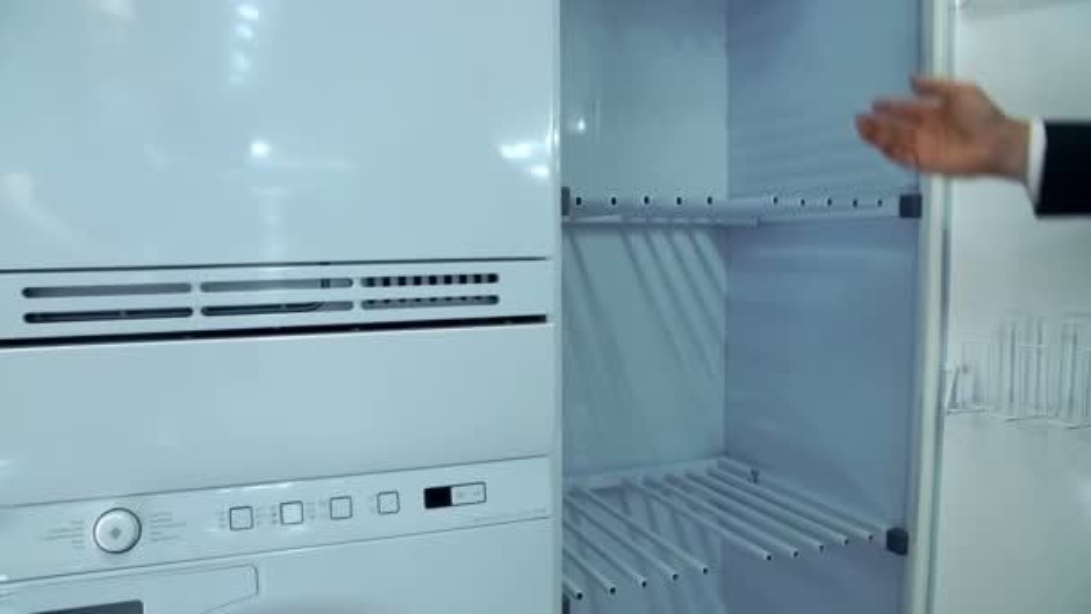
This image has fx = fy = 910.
In this image, the depth of the slotted vent located at x=250, y=298 is roughly 99 cm.
The scene depth at the surface at x=467, y=352 is 106 cm.
Looking at the surface at x=185, y=135 and the surface at x=1030, y=399, the one further back is the surface at x=1030, y=399.
From the look of it, the surface at x=148, y=525 is 99 cm from the camera.
The vector from the surface at x=467, y=352 to the slotted vent located at x=250, y=298 has a length of 25 cm.
